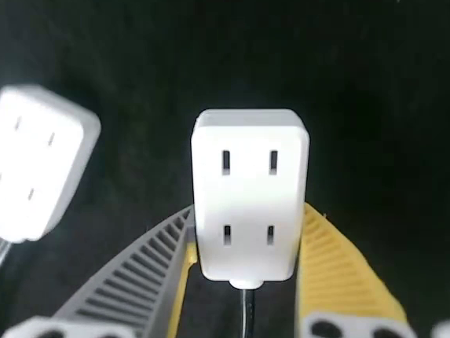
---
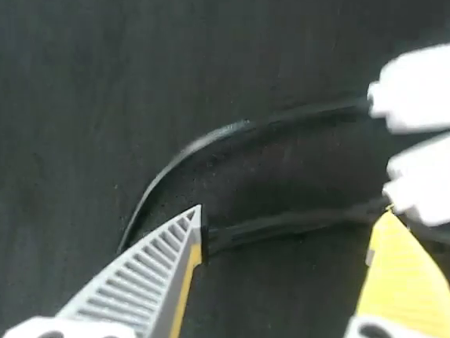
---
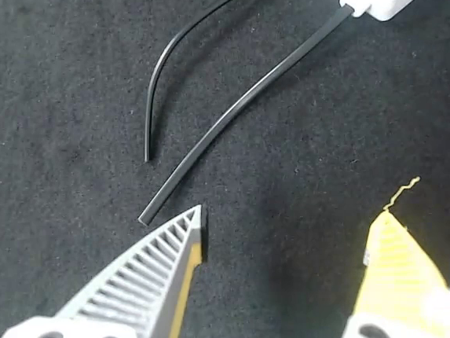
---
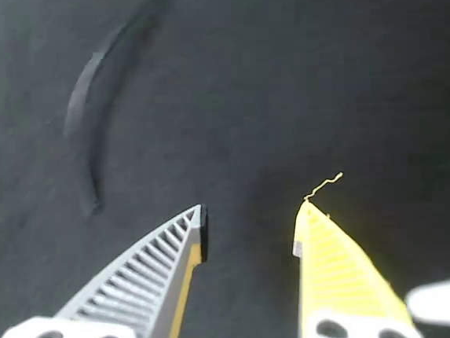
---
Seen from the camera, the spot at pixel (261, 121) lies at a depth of 0.164 m.
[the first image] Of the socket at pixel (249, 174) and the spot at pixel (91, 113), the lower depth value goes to the socket at pixel (249, 174).
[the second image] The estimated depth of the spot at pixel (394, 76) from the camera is 0.142 m.
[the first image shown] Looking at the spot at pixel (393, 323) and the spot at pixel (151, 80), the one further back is the spot at pixel (151, 80).
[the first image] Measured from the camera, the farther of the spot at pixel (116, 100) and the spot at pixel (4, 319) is the spot at pixel (4, 319).
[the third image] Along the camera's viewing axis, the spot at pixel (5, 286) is 0.180 m out.
